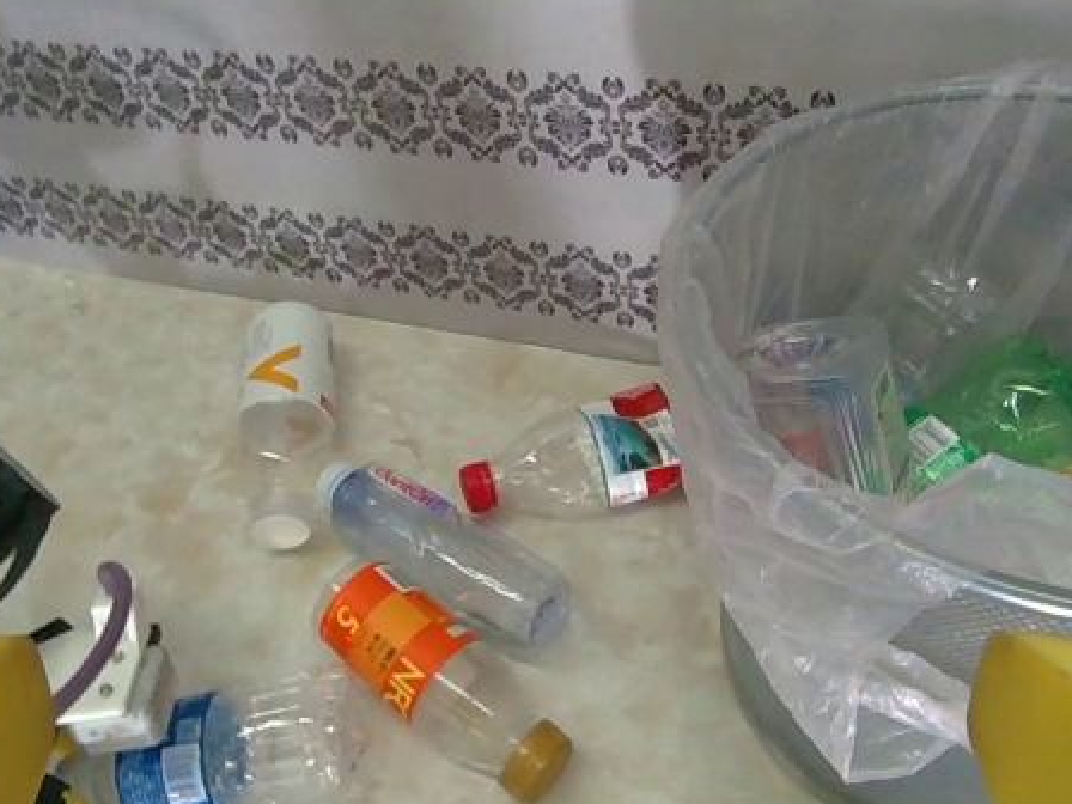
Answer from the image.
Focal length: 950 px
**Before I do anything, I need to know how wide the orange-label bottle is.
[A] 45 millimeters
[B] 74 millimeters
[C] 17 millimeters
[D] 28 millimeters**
B

